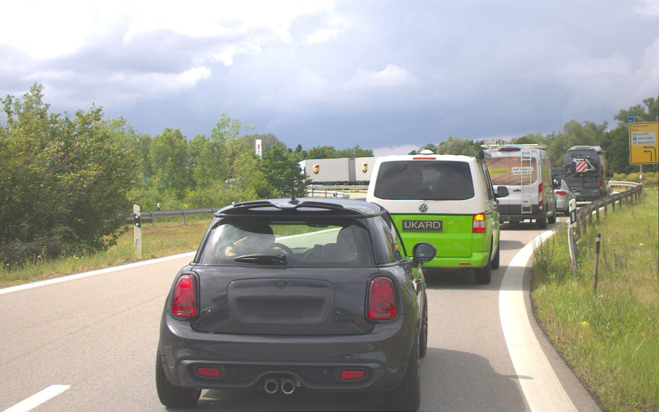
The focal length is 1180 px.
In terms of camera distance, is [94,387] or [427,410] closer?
[427,410]

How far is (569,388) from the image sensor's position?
8909 millimetres

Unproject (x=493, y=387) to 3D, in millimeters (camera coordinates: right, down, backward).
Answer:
(1261, 1398, -8930)

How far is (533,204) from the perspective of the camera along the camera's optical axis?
1368 inches

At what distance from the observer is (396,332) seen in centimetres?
723

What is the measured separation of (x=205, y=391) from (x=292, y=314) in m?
0.72

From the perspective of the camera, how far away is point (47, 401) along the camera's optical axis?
8.27 metres

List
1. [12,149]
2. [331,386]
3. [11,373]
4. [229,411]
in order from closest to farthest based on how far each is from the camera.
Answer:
1. [331,386]
2. [229,411]
3. [11,373]
4. [12,149]

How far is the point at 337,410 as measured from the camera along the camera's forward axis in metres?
7.69

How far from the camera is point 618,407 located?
816cm

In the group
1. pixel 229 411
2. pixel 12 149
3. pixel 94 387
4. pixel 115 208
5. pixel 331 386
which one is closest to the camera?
pixel 331 386

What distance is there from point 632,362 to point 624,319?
9.48 ft

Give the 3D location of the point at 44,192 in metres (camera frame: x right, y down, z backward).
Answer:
(-7.12, -0.25, -29.56)

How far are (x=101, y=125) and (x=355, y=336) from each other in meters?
27.6

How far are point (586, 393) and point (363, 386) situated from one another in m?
2.41

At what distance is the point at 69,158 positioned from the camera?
32429mm

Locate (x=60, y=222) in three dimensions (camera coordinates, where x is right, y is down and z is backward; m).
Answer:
(-7.02, 0.55, -30.95)

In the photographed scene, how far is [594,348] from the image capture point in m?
10.8

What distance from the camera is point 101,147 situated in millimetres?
33320

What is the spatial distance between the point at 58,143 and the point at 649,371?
85.9ft

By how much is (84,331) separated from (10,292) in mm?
4751

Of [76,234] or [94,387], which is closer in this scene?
[94,387]

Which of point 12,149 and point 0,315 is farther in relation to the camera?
point 12,149
